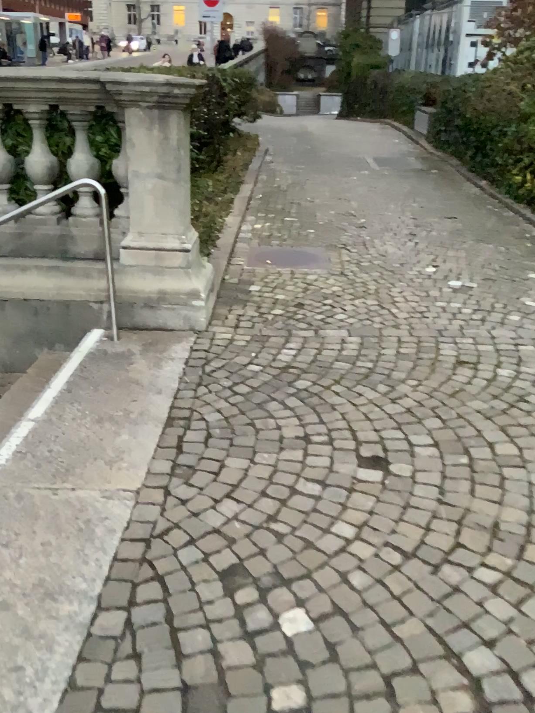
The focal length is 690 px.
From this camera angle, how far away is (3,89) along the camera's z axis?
4.03 meters

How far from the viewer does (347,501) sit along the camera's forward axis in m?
2.62

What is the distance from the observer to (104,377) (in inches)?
141

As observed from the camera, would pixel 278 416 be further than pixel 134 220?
No

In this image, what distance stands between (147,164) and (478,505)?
265 cm

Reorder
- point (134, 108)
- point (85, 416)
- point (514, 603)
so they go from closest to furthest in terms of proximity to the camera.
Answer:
point (514, 603)
point (85, 416)
point (134, 108)

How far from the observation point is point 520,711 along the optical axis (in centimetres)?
175

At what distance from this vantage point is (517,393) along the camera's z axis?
3451mm

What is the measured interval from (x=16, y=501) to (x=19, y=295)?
195 cm

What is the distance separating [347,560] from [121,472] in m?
0.98

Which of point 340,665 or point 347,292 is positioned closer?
point 340,665

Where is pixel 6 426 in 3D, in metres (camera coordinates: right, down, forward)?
(-1.26, 0.34, 3.36)

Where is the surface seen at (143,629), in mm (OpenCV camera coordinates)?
(-353, 781, 1998)

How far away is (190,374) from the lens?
3641mm

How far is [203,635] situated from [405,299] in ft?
10.7

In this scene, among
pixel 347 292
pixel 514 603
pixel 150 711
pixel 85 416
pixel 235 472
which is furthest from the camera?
pixel 347 292

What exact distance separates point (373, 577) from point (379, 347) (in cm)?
196

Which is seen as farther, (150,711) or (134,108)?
(134,108)

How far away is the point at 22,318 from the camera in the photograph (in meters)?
4.24

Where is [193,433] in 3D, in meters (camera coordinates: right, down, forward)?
(-0.33, 0.34, 3.07)

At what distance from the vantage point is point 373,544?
239 cm

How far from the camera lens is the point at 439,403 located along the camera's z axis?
3.37 m

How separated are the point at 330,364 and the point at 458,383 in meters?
0.69
